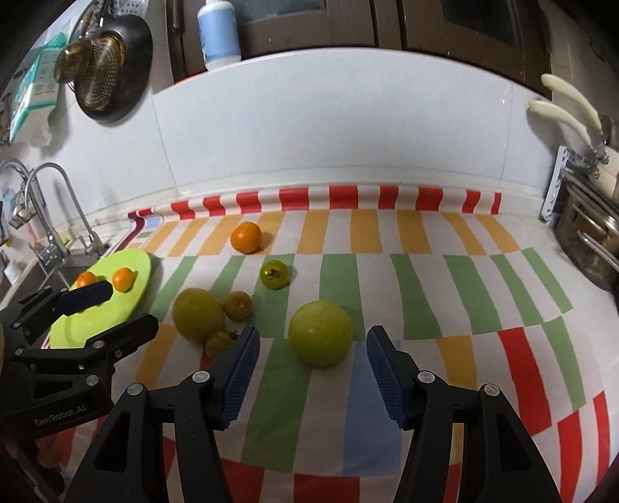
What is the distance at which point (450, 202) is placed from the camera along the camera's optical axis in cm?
32.3

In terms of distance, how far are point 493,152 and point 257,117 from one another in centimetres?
37.9

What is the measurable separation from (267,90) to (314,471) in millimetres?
413

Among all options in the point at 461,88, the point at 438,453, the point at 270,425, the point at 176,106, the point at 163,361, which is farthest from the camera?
the point at 176,106

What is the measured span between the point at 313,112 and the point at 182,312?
29.7 centimetres

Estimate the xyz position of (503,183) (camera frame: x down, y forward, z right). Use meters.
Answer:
(-0.147, 0.304, 0.339)

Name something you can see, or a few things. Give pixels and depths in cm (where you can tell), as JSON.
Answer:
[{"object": "tap", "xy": [54, 239]}, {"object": "strainer", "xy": [108, 70]}, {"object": "plate", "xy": [132, 306], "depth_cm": 21.2}]

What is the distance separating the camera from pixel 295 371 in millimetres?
173

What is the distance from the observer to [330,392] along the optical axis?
0.516 feet

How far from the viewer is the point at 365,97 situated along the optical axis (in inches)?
10.31

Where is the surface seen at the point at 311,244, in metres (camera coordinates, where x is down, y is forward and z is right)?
(-0.027, 0.296, -0.002)

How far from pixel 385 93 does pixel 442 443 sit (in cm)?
36.0

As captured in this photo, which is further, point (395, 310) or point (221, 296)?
point (221, 296)

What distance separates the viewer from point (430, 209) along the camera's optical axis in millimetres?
337

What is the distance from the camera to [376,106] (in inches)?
10.60

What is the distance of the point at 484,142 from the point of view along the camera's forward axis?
269 mm

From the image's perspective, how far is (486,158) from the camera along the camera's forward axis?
0.28 m

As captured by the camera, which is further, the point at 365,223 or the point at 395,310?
the point at 365,223
